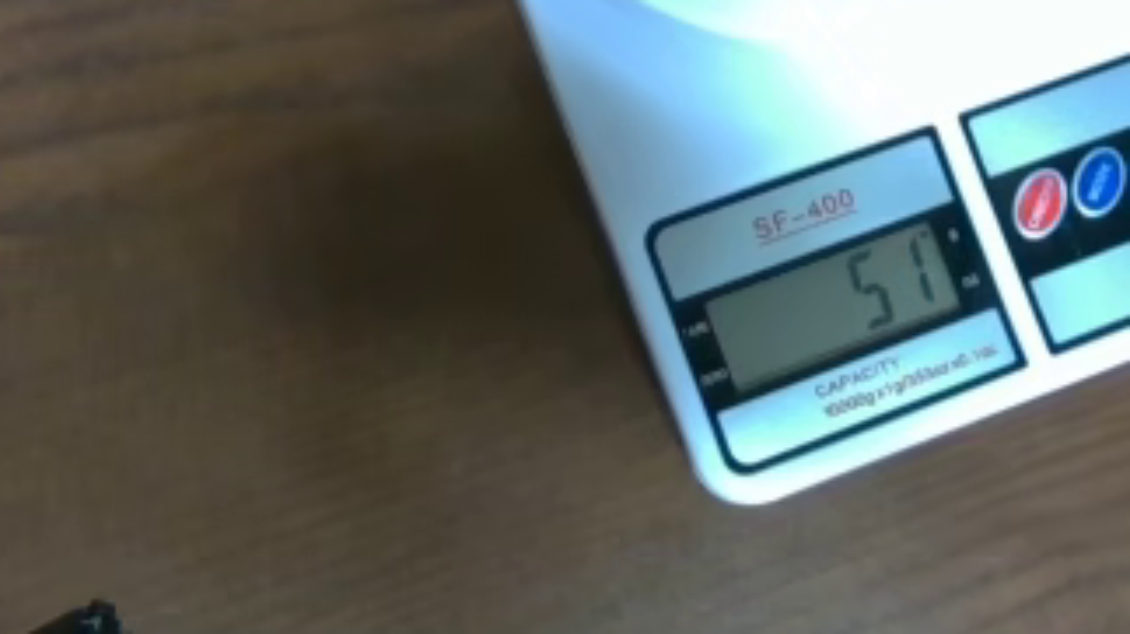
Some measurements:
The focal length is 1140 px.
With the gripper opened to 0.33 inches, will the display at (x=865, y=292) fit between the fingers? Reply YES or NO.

NO.

